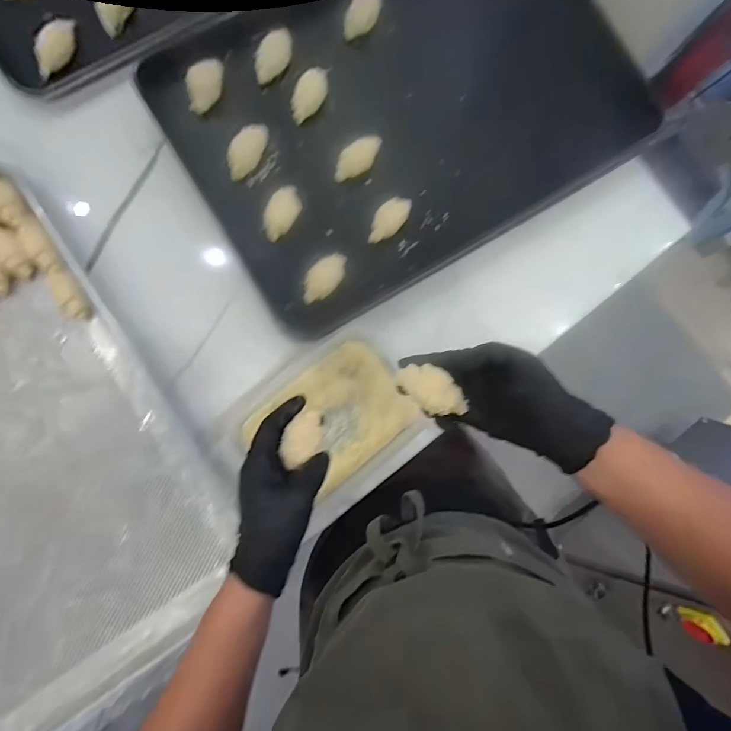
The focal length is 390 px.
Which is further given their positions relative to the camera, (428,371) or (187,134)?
(187,134)

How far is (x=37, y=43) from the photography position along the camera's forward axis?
0.508 metres

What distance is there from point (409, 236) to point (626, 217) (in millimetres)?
328

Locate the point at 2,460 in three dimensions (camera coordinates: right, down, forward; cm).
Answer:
(-42.3, 11.1, 46.2)

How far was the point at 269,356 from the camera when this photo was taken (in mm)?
497

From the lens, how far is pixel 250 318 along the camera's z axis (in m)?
0.501

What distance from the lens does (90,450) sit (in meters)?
0.469

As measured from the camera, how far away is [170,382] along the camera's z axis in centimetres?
48.3

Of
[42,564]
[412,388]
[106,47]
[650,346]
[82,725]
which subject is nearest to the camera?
[412,388]

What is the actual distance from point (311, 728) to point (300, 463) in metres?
0.188

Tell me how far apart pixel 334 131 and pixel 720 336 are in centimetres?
165.6

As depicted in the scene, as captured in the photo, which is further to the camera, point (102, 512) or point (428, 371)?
point (102, 512)

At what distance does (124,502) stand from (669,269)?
164.2 centimetres

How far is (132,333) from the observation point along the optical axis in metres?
0.474

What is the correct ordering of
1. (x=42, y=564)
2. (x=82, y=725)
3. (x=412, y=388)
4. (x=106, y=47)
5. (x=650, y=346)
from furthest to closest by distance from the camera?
1. (x=650, y=346)
2. (x=106, y=47)
3. (x=42, y=564)
4. (x=82, y=725)
5. (x=412, y=388)

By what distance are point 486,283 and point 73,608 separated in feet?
2.152

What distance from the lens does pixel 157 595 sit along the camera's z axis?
0.459 m

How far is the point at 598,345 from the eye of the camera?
141.4 centimetres

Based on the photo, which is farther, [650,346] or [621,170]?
[650,346]

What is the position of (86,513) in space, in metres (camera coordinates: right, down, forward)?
(-0.327, 0.174, 0.463)

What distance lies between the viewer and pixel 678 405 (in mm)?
1352

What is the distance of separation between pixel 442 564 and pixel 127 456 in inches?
15.07

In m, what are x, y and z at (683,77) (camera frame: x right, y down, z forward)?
(1.126, -1.017, 1.390)
